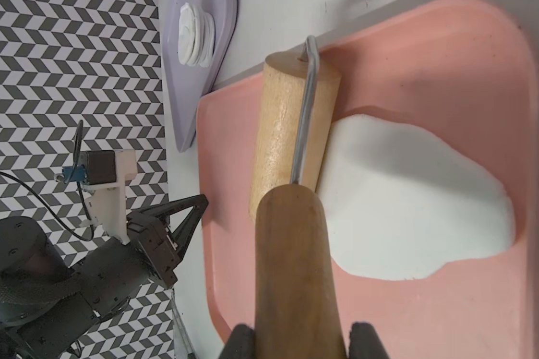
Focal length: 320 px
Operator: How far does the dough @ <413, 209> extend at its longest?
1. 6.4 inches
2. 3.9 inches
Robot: 2. 3.9 inches
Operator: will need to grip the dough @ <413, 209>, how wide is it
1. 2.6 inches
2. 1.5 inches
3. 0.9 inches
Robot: 1. 2.6 inches
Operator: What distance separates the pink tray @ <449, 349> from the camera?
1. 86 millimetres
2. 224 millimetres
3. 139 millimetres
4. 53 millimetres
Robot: 3. 139 millimetres
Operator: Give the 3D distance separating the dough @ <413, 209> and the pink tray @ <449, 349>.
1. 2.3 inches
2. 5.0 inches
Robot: 1. 2.3 inches
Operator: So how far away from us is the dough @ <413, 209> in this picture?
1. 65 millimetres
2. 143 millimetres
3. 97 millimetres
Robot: 2. 143 millimetres
